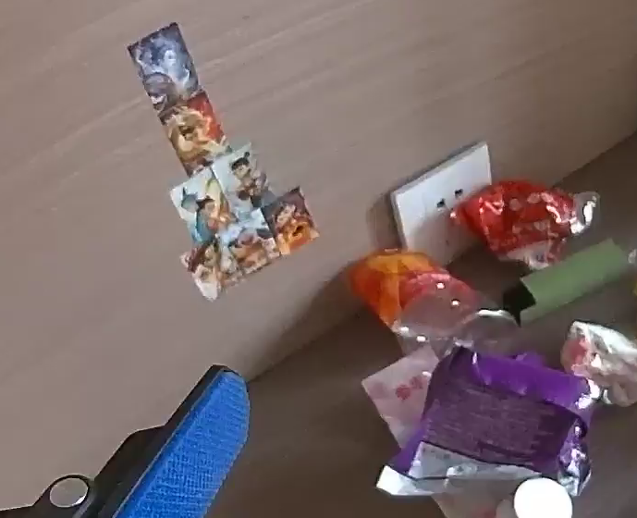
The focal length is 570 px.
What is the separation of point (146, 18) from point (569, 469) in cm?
29.2

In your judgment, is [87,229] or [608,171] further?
[608,171]

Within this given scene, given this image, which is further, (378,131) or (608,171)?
(608,171)

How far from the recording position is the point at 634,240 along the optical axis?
38.1 cm

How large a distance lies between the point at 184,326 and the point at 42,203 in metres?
0.119

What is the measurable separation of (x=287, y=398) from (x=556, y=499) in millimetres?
193

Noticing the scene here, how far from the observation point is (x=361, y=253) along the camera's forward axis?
1.261 feet

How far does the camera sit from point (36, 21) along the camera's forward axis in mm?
221

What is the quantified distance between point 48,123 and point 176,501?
0.218 meters

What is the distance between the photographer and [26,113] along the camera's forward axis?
23.9cm

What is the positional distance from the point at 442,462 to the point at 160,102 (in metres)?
0.227

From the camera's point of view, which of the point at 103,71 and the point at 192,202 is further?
the point at 192,202

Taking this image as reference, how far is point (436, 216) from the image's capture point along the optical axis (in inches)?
15.29

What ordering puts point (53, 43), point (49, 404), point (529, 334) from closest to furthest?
point (53, 43)
point (49, 404)
point (529, 334)

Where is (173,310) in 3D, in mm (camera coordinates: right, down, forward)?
(-88, 31, 335)

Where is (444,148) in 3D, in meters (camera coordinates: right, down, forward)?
(0.084, -0.075, 0.373)

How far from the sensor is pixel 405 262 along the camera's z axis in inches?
14.42

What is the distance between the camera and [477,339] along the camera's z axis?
1.056 feet

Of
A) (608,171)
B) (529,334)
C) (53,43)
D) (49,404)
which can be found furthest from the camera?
(608,171)

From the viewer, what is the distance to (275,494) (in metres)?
0.321

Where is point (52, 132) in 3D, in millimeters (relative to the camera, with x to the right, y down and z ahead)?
(-133, -56, 251)

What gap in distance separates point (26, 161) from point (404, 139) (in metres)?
0.227

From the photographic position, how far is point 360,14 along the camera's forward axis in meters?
0.293
